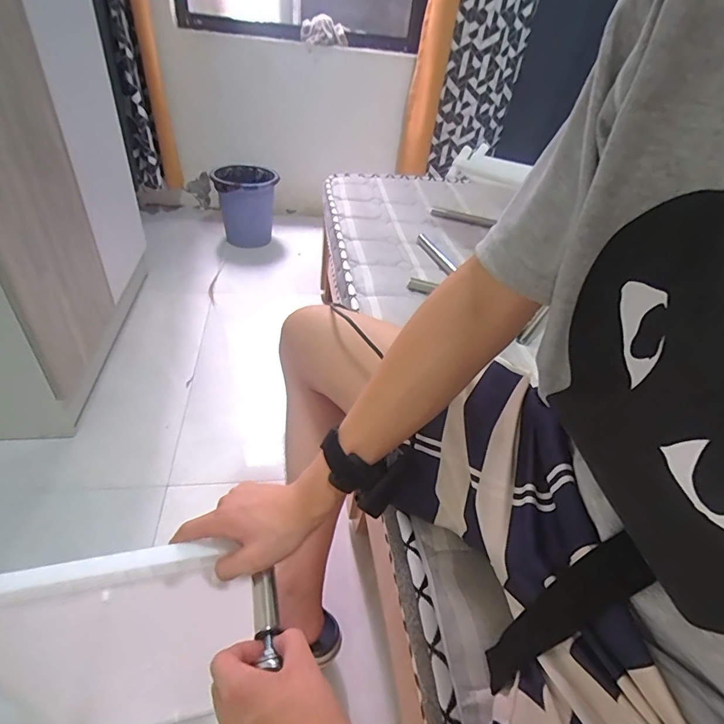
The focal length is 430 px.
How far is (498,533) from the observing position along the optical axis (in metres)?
0.376

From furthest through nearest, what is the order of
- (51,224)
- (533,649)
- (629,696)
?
(51,224) > (533,649) > (629,696)

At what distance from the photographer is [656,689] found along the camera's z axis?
0.248m

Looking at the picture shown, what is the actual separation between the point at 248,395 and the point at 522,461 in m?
0.887

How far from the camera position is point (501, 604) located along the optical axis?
411 mm

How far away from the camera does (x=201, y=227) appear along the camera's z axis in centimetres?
184.5

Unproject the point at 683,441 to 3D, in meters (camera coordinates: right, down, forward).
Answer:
(0.161, 0.040, 0.217)

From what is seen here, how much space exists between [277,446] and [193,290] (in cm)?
72.0

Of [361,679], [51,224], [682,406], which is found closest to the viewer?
[682,406]

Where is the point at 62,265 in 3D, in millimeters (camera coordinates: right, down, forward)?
(-682, -221, 988)

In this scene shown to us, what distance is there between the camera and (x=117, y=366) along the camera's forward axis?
1.141 m

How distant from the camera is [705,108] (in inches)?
8.55

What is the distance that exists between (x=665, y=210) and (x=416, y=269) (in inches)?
25.91

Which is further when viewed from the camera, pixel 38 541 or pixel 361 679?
pixel 38 541

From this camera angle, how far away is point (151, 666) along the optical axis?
0.611 metres

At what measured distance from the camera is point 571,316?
30.8 centimetres

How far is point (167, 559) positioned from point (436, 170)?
1941mm

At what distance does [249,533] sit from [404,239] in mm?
774

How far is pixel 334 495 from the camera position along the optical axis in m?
0.405

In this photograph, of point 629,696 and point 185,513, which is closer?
point 629,696

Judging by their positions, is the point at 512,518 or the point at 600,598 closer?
the point at 600,598

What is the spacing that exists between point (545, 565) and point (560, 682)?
0.072m

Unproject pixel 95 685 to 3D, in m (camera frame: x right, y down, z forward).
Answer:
(-0.365, 0.443, 0.593)
